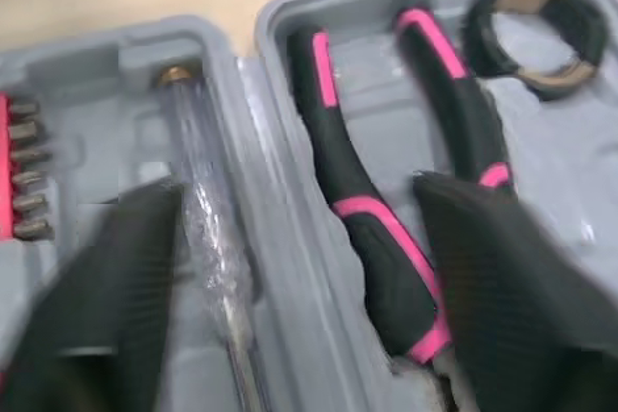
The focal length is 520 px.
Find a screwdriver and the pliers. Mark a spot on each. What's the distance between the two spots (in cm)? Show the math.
Screwdriver: at (213, 238), depth ≈ 14.0 cm
Pliers: at (404, 302), depth ≈ 12.9 cm
Gap across the image ≈ 5.1 cm
Depth gap = 14.0 - 12.9 = 1.1 cm
Distance = √(gap across the image² + depth gap²) = √(5.1² + 1.1²) = 5.2 cm
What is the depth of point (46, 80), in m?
0.163
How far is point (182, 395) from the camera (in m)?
0.125
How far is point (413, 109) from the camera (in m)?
0.160
